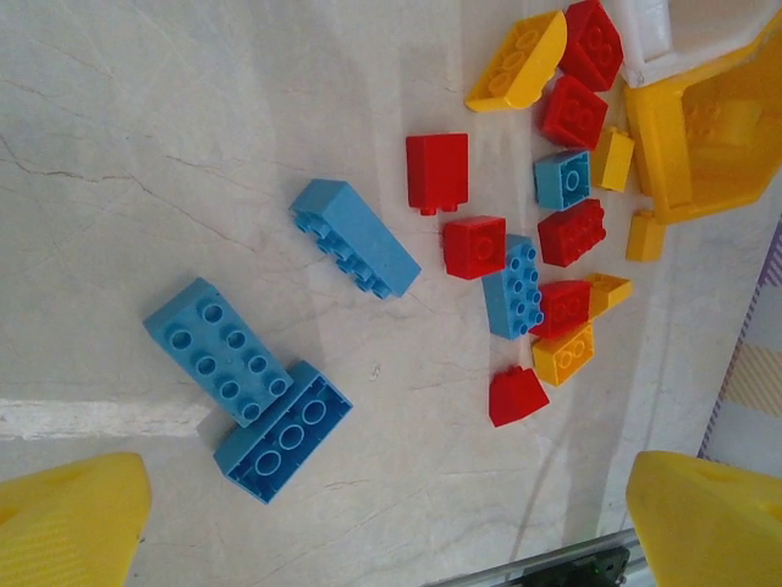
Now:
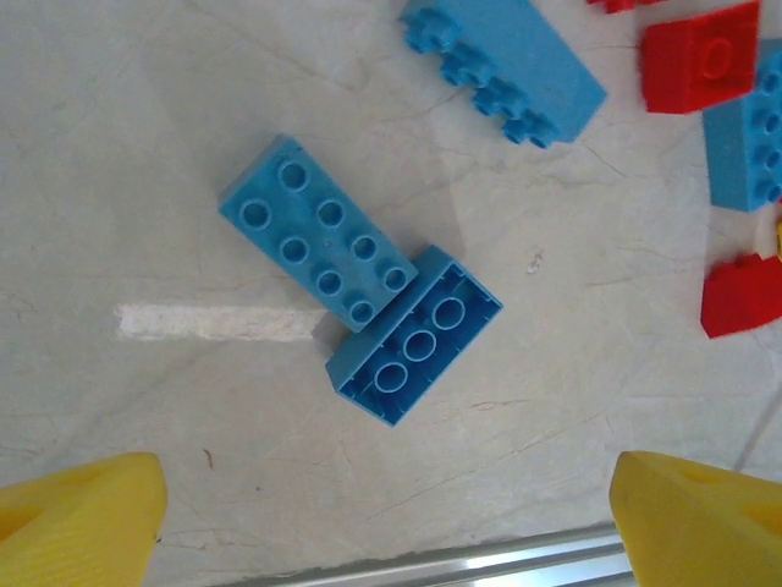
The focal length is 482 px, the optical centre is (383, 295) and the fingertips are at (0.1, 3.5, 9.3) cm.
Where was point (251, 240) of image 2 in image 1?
[173, 358]
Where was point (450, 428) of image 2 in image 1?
[308, 506]
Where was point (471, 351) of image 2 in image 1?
[328, 441]
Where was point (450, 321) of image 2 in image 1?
[314, 417]
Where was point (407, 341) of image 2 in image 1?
[282, 434]
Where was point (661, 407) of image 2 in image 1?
[466, 481]
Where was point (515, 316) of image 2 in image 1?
[360, 412]
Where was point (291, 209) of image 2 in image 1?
[208, 336]
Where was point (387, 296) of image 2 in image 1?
[270, 399]
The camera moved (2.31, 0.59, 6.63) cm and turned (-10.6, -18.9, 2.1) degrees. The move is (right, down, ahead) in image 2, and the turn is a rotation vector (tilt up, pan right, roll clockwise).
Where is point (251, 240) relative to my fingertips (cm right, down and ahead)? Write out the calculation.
Same point in image 1: (173, 358)
Lens distortion: small
With the camera's turn undone = (173, 358) rotated by (10.6, 18.9, -2.1) degrees = (346, 270)
Disparity in x = 346 - 251 = 95 px
Pixels from centre = 346 - 383 = -37 px
Depth = (focal length · move right - pixels from centre · move ahead) / disparity = (482 · 2.31 - (-37) · 6.63) / 95 = (1113.42 - (-245.31)) / 95 = 1358.73 / 95 = 14.3 cm
Right of the camera = (x - centre x) · depth / focal length = (251 - 383) · 14.3 / 482 = -3.9 cm
Down from the camera = (y - centre y) · depth / focal length = (240 - 295) · 14.3 / 482 = -1.6 cm
Offset = (right, down, depth) - fingertips = (-3.9, -1.6, 14.3) - (0.1, 3.5, 9.3) = (-4.0, -5.1, 5.0) cm
Between the fingers? no
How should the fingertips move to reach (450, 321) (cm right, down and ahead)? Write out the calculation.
Same point in image 1: (314, 417)
Lens distortion: small
With the camera's turn undone = (314, 417) rotated by (10.6, 18.9, -2.1) degrees = (477, 325)
Disparity in x = 477 - 450 = 27 px
Pixels from centre = 477 - 383 = 94 px
Depth = (focal length · move right - pixels from centre · move ahead) / disparity = (482 · 2.31 - 94 · 6.63) / 27 = (1113.42 - 623.22) / 27 = 490.2 / 27 = 18.2 cm
Right of the camera = (x - centre x) · depth / focal length = (450 - 383) · 18.2 / 482 = 2.5 cm
Down from the camera = (y - centre y) · depth / focal length = (321 - 295) · 18.2 / 482 = 1.0 cm
Offset = (right, down, depth) - fingertips = (2.5, 1.0, 18.2) - (0.1, 3.5, 9.3) = (2.4, -2.5, 8.9) cm
Between the fingers? no
